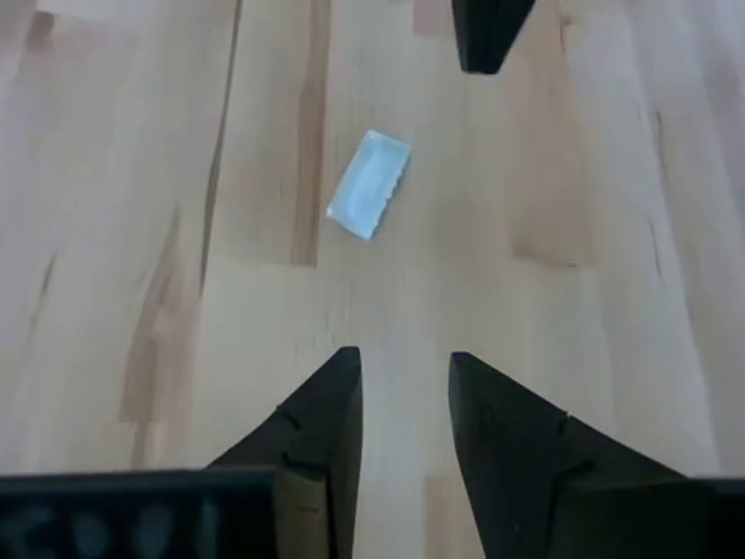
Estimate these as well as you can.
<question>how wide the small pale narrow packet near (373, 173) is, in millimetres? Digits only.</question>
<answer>22</answer>
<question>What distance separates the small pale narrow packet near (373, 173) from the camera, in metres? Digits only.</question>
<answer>0.227</answer>
